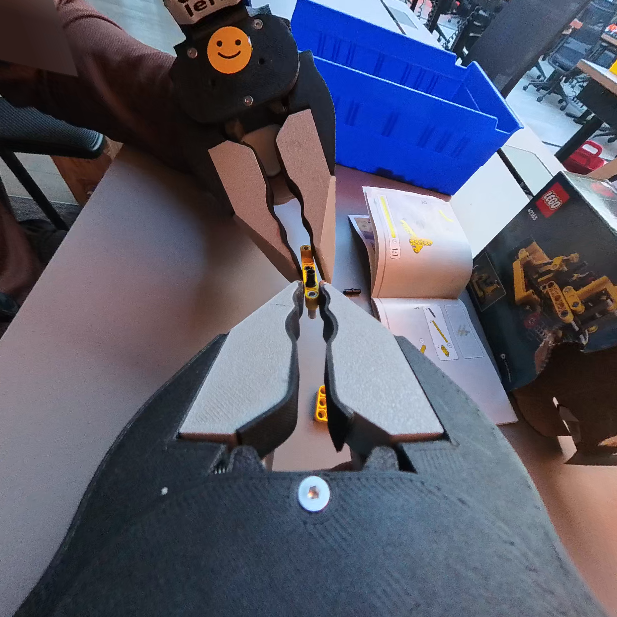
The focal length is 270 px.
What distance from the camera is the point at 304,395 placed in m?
0.193

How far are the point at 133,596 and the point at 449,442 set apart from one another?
0.064m

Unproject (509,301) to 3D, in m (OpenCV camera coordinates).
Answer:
(0.181, -0.006, 0.237)

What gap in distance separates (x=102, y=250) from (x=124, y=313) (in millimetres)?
64

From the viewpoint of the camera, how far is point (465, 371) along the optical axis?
230mm

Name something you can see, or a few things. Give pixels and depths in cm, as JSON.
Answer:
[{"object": "orange smiley sticker", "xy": [229, 50], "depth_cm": 15.3}]

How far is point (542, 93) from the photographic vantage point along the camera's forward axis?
13.153 feet

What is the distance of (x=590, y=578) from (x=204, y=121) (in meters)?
0.375

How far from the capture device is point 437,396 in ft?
0.239

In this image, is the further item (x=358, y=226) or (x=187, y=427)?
(x=358, y=226)

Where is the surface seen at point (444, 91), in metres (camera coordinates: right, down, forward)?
(0.224, -0.356, 0.437)

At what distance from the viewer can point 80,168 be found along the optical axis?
0.887m

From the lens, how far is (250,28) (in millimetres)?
152

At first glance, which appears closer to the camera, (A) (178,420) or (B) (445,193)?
(A) (178,420)

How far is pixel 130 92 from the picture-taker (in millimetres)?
246

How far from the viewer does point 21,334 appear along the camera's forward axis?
6.85 inches

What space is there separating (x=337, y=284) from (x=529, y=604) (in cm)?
22.7

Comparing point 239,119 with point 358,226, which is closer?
point 239,119
